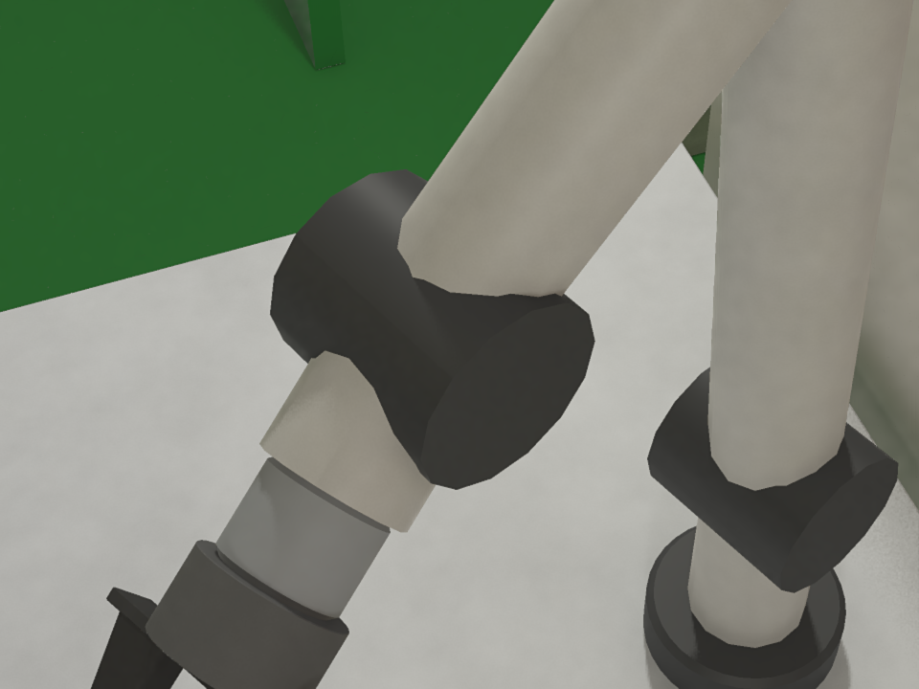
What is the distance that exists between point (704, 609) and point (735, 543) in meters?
0.095

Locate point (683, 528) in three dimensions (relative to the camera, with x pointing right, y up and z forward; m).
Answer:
(0.132, -0.109, 1.001)

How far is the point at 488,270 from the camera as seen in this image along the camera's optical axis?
0.584 metres

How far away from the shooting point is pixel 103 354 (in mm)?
1099

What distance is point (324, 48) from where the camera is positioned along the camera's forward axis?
2.537 m

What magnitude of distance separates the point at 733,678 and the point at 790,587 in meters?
0.099

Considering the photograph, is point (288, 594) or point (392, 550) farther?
point (392, 550)

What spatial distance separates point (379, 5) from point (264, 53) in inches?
8.05

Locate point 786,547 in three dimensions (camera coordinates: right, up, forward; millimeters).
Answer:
(152, -95, 790)

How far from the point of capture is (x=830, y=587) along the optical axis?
932mm

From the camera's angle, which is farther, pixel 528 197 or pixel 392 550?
pixel 392 550

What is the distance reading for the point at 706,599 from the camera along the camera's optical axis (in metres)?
0.897

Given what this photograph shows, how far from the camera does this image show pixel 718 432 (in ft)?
2.591

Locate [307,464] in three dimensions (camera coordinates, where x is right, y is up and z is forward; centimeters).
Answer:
(-5.4, -4.3, 60.2)

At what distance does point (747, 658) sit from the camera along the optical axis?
0.905m

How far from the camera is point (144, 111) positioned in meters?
2.517

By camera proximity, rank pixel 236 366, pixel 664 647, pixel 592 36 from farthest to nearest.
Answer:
1. pixel 236 366
2. pixel 664 647
3. pixel 592 36

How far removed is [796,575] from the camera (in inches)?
32.16

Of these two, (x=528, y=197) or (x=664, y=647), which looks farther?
(x=664, y=647)

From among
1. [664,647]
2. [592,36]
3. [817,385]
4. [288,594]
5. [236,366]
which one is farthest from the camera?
[236,366]

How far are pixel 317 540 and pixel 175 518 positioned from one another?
0.428 m

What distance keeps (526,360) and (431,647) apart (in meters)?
0.391

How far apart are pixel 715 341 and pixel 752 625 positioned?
0.213 m
